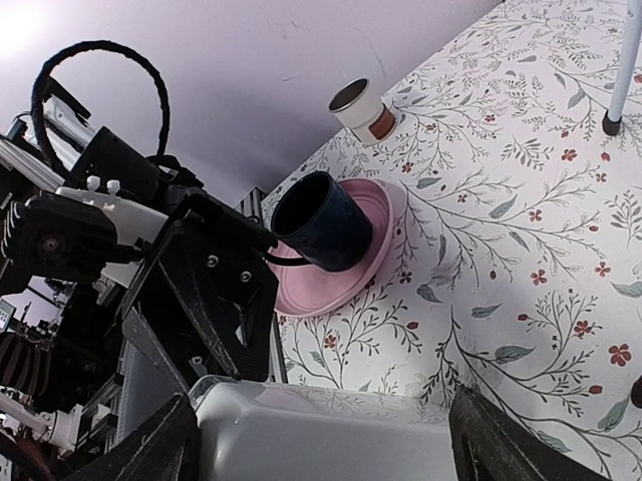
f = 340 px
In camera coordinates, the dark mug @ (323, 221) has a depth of 336 millimetres.
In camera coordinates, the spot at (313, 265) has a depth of 428 millimetres.
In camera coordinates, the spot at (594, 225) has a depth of 220 millimetres.
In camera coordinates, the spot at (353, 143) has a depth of 549 millimetres.
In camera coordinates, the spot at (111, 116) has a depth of 565 millimetres.
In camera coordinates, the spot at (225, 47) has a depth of 550 millimetres.
